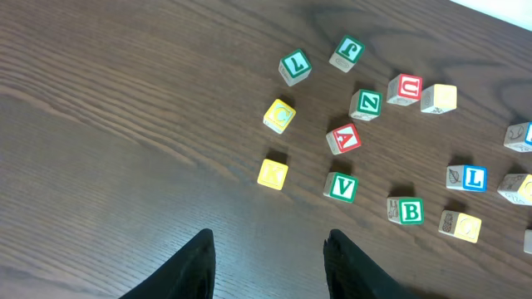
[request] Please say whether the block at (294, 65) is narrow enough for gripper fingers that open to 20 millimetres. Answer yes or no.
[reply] no
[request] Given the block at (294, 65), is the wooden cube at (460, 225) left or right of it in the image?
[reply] right
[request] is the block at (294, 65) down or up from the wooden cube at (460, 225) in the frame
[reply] up
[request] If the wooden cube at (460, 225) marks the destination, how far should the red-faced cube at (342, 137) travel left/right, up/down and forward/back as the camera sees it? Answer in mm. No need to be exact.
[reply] 144 millimetres right, 107 millimetres down, 3 millimetres back
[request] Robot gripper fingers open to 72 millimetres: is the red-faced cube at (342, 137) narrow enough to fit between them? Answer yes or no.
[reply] yes
